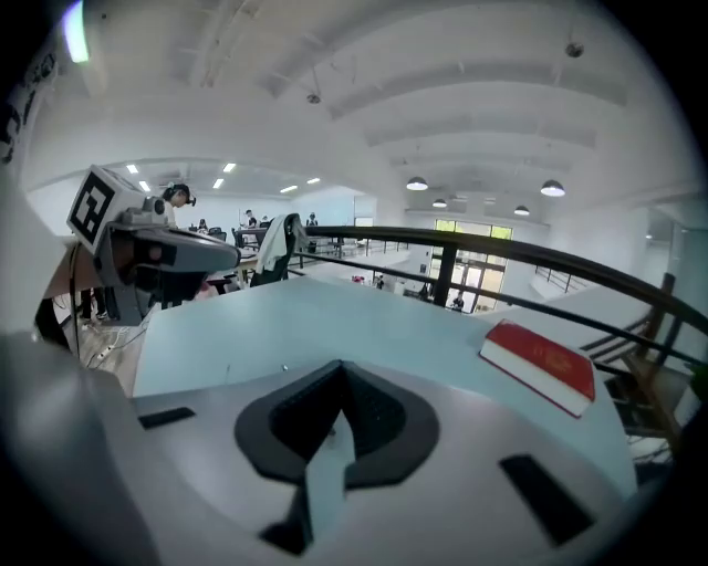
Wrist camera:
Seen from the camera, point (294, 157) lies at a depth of 2.86 m.
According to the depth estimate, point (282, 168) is 2.79 m from the camera.
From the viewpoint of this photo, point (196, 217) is 4.17 m away.
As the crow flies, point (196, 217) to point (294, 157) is 4.12 m.
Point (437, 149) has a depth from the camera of 3.67 m.
